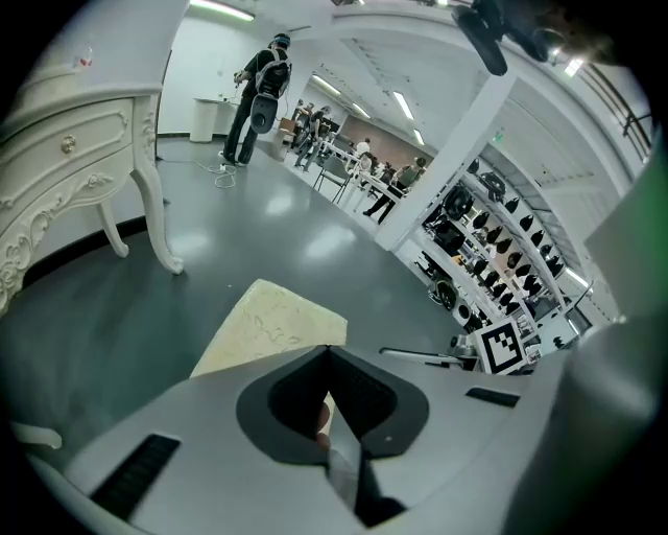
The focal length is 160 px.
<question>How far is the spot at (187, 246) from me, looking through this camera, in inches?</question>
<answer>about 28.2 inches</answer>
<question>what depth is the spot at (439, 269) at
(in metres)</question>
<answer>about 2.006 metres</answer>
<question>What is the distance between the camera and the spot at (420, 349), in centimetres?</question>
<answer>about 96.5 centimetres</answer>
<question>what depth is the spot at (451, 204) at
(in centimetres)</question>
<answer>about 120.7 centimetres</answer>
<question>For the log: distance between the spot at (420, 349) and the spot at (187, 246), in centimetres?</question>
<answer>about 165.1 centimetres</answer>
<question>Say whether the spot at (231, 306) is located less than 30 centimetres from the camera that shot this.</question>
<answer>nope</answer>
